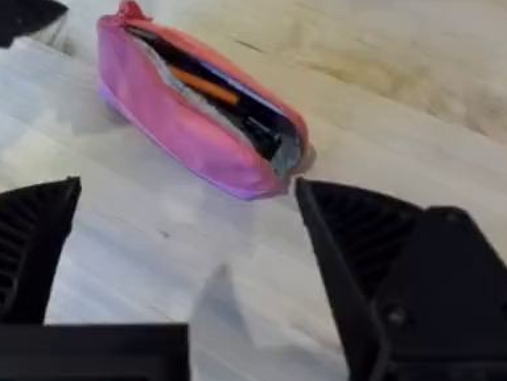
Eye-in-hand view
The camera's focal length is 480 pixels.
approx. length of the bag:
21.6 cm
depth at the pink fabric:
42.1 cm
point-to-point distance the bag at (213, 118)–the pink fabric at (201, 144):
3.0 cm
